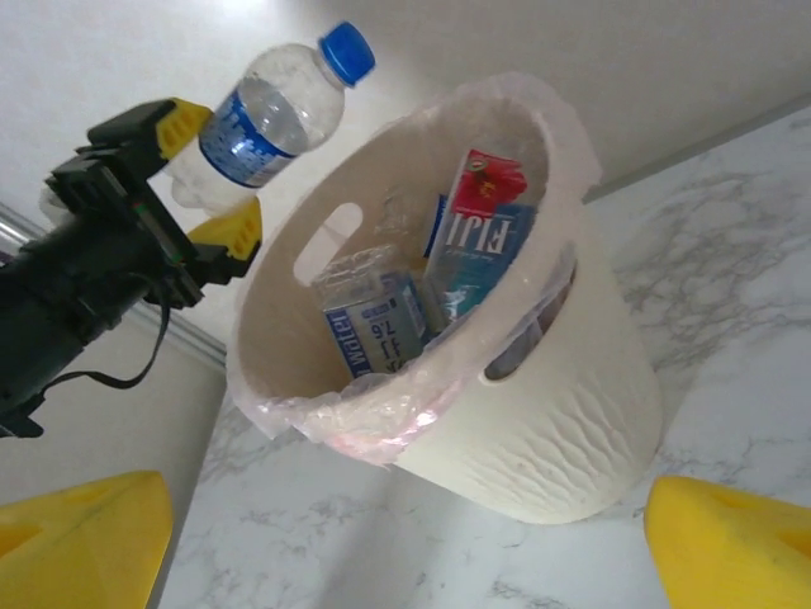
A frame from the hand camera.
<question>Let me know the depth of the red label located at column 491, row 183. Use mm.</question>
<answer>293 millimetres.</answer>
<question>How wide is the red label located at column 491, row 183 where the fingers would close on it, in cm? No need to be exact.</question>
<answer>4 centimetres.</answer>
